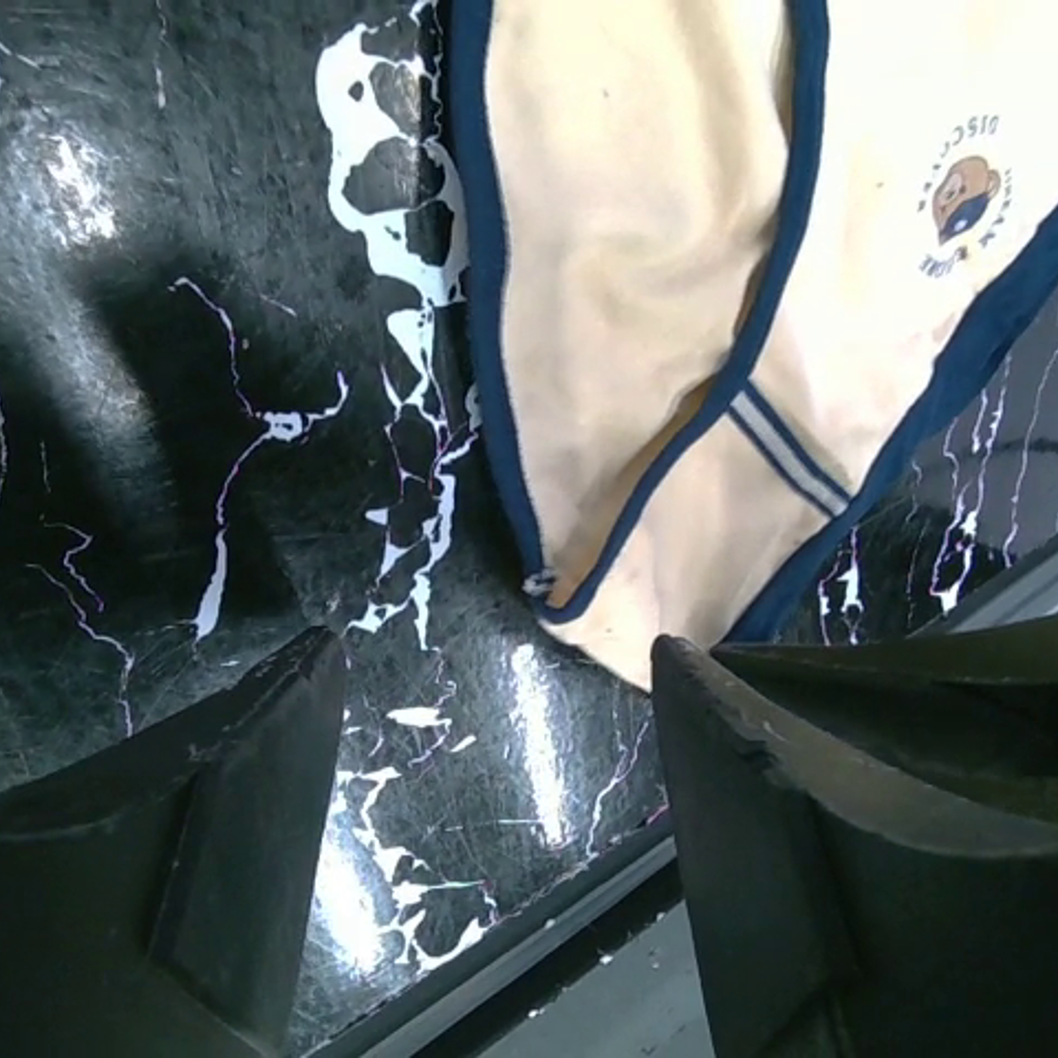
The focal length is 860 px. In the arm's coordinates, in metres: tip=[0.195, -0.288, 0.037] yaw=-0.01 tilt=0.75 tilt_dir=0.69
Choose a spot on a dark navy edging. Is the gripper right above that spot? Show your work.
Dark navy edging: pixel (1006, 307)
Going straight down, the gripper lands at: (422, 588)
Offset right in the image ≈ 0.190 m
Offset up in the image ≈ 0.042 m
Image right, in the arm's axes = (cos(yaw), sin(yaw)) = (cos(-0.01), sin(-0.01)) = (1.000, -0.010)
Image up, in the arm's axes = (-sin(yaw), cos(yaw)) = (0.010, 1.000)
Move = offset right * image right + offset up * image up = 0.190 * (1.000, -0.010) + 0.042 * (0.010, 1.000) = (0.190, 0.040) m
New position = tip + move = (0.195, -0.288) + (0.190, 0.040) = (0.385, -0.248) m
Distance to move = sqrt(0.190^2 + 0.040^2) = 0.194 m
Lined up (within 0.02 m)? 0.194 >= 0.02, so no
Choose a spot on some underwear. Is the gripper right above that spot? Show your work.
Underwear: pixel (770, 225)
Going straight down, the gripper lands at: (422, 588)
Offset right in the image ≈ 0.081 m
Offset up in the image ≈ 0.066 m
Image right, in the arm's axes = (cos(yaw), sin(yaw)) = (cos(-0.01), sin(-0.01)) = (1.000, -0.010)
Image up, in the arm's axes = (-sin(yaw), cos(yaw)) = (0.010, 1.000)
Move = offset right * image right + offset up * image up = 0.081 * (1.000, -0.010) + 0.066 * (0.010, 1.000) = (0.082, 0.065) m
New position = tip + move = (0.195, -0.288) + (0.082, 0.065) = (0.277, -0.223) m
Distance to move = sqrt(0.082^2 + 0.065^2) = 0.105 m
Lined up (within 0.02 m)? 0.105 >= 0.02, so no
